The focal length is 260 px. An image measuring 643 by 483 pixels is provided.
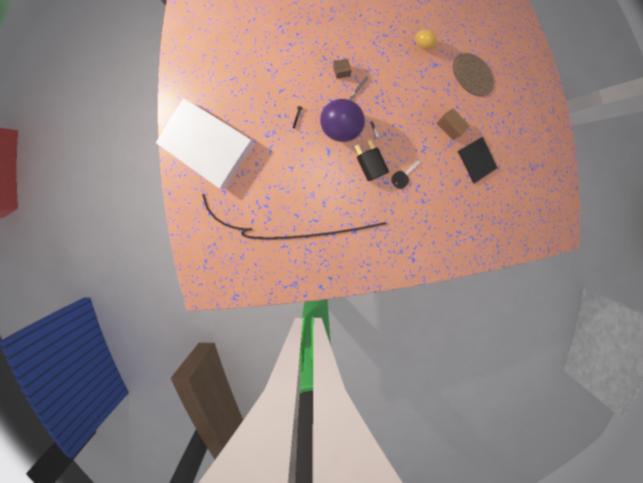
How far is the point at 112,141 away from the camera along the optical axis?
1.13 m

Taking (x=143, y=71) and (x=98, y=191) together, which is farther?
(x=98, y=191)

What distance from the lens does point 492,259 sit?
43.0 cm

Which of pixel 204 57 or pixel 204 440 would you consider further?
pixel 204 440

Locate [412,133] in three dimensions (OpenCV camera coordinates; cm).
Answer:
(15.1, -17.9, 39.5)

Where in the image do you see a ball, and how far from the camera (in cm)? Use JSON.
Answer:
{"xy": [343, 120], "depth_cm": 33.1}

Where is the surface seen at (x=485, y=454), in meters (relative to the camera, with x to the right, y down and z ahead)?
(1.526, 1.974, 1.547)

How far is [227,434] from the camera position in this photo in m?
1.15

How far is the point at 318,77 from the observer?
38.0 cm

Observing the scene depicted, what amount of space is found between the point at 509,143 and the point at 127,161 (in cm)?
165.8

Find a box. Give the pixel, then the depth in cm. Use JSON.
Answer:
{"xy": [205, 144], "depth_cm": 37.2}

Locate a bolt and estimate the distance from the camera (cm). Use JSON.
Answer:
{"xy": [376, 133], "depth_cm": 38.8}

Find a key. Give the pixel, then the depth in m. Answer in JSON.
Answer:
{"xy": [402, 177], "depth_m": 0.404}

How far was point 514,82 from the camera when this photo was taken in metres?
0.37

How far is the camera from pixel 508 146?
395 mm

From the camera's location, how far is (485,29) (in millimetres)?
353

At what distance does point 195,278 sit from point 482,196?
21.14 inches

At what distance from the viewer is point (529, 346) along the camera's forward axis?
135.0 centimetres

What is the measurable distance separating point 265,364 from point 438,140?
136.8cm

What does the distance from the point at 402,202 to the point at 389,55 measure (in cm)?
26.4

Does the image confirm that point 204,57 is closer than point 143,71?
Yes

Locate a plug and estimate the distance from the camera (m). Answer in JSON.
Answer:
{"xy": [372, 162], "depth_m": 0.380}
